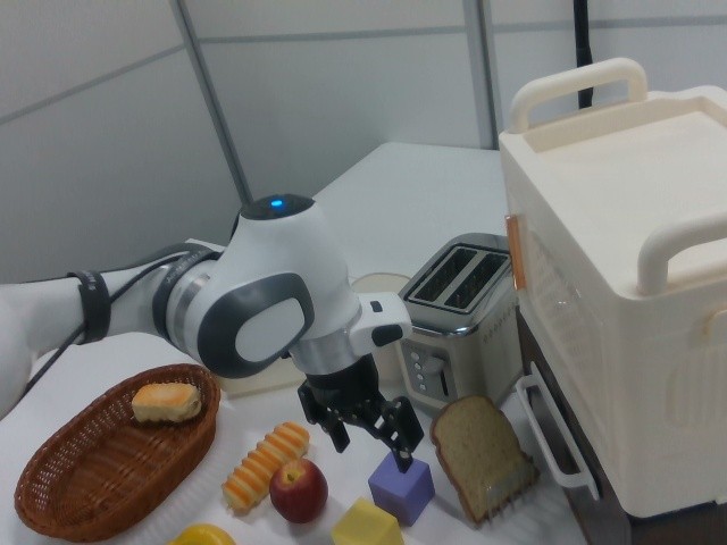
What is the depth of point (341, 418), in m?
0.783
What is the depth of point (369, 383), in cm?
72.7
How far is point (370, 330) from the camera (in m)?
0.687
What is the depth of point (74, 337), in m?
0.616
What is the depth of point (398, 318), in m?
0.694
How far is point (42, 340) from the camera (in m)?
0.576
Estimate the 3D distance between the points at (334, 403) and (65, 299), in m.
0.284
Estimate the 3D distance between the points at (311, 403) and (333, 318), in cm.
18.0
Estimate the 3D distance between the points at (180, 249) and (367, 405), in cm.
25.5
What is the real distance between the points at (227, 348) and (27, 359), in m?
0.154
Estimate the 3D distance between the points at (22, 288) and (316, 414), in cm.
37.7
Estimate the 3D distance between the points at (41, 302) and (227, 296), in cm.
15.3
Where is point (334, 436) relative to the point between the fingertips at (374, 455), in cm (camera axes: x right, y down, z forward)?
-4.7, -2.2, 0.6
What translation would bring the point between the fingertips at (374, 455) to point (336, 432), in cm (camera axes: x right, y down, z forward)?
-4.5, -2.6, 0.8
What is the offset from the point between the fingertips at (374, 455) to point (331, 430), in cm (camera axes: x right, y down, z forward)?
-5.1, -2.9, 0.3
